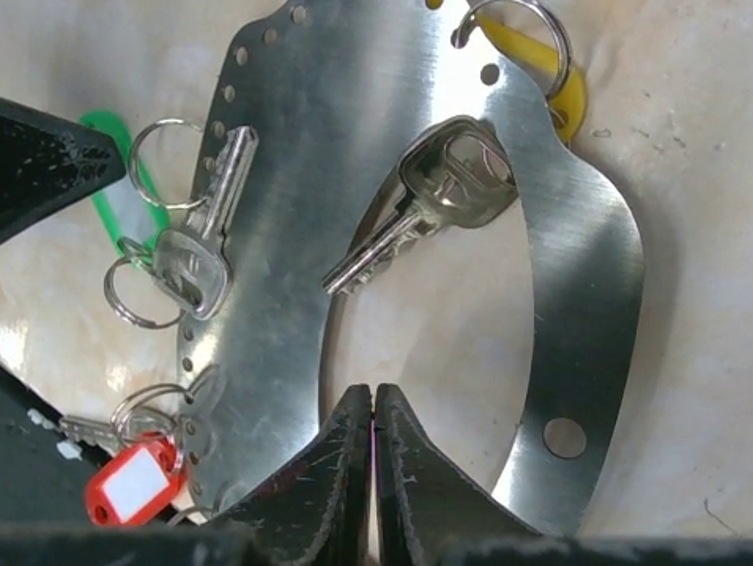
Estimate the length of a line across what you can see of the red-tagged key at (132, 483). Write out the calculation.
True size ~ 2.2 cm
Opposite edges: (111, 459), (158, 512)
Apparent size = sqrt((158 - 111)**2 + (512 - 459)**2) = 71 px
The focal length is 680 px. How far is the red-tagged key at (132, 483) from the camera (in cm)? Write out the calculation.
Distance = focal length * true size / apparent size = 680 * 2.2 / 71 = 21.1 cm
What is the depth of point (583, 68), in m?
0.13
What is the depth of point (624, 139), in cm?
13.3
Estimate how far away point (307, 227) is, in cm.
16.6
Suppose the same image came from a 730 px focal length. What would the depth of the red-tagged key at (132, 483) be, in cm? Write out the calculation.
Distance = focal length * true size / apparent size = 730 * 2.2 / 71 = 22.6 cm
